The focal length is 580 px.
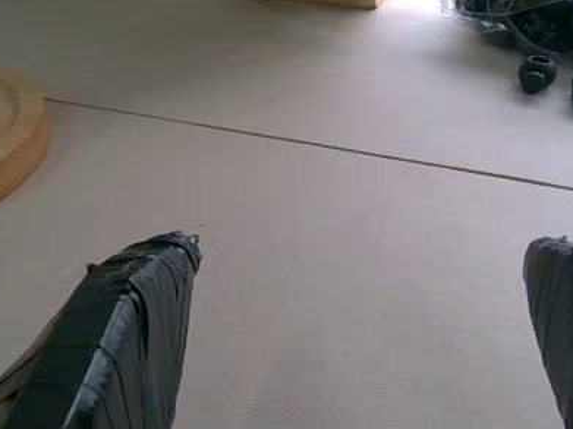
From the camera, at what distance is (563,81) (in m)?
0.30

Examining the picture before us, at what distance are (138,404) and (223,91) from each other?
226 mm

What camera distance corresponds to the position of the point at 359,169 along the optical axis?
0.23 metres

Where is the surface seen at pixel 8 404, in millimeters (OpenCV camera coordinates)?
(-28, 19, 59)

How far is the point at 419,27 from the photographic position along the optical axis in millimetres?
368

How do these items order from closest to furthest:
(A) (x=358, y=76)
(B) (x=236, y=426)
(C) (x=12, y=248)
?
(B) (x=236, y=426)
(C) (x=12, y=248)
(A) (x=358, y=76)

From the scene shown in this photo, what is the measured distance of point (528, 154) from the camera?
23.1 centimetres

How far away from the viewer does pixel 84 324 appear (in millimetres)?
67

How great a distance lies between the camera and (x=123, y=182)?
0.715 feet

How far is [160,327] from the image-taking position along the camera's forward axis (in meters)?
0.08

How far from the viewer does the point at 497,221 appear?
197 mm

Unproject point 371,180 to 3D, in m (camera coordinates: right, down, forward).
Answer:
(0.033, -0.013, 0.219)

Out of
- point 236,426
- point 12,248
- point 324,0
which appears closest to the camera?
point 236,426

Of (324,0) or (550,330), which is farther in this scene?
(324,0)

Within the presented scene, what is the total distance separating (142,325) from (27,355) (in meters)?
0.01

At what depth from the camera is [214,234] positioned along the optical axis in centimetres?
19.2

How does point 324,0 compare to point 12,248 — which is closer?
point 12,248

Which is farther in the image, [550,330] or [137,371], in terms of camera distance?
[550,330]

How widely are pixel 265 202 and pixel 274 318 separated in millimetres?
55

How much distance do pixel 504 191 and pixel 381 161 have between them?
0.158ft

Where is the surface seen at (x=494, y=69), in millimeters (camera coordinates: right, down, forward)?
(113, -79, 310)

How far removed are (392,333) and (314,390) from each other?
2.9cm

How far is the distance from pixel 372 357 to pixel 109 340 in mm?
100
